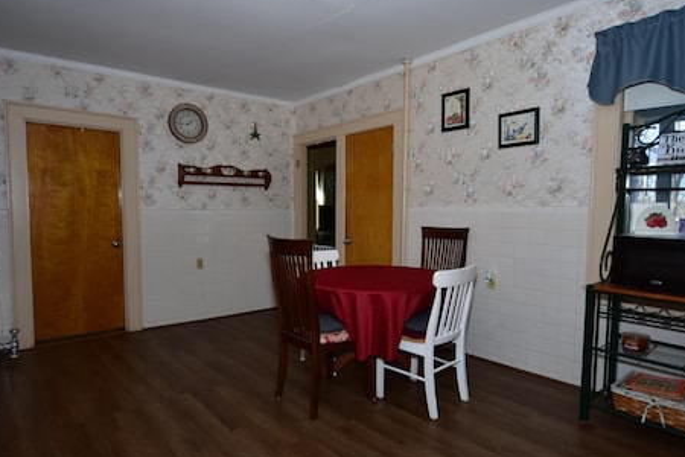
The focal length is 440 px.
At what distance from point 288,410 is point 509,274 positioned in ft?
6.11

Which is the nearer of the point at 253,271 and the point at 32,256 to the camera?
the point at 32,256

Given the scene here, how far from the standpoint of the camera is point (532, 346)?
10.4 ft

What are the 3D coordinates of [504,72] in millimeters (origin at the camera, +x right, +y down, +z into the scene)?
(1184, -1139, 3287)

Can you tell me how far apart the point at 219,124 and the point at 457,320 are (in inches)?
133

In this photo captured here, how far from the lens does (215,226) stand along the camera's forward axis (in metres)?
4.76

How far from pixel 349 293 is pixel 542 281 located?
149cm

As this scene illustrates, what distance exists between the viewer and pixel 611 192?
2744 mm

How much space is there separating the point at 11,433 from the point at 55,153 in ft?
8.09

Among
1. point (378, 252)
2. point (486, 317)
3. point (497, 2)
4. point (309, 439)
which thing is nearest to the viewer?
point (309, 439)

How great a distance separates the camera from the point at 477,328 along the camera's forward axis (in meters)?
3.51

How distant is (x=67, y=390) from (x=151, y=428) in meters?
0.91

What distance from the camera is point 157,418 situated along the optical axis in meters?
2.49

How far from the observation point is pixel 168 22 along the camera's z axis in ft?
10.0

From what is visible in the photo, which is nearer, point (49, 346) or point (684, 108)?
point (684, 108)

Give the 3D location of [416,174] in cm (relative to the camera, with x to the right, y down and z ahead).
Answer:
(65, -47, 393)

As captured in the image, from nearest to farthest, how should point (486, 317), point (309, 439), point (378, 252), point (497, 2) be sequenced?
point (309, 439)
point (497, 2)
point (486, 317)
point (378, 252)

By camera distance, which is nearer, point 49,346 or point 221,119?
point 49,346

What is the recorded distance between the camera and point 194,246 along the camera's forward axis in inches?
182

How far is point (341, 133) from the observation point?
15.3 ft

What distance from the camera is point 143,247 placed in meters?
4.27

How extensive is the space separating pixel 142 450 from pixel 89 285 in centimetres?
241

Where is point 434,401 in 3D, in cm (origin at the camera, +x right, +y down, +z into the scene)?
(53, 99, 250)
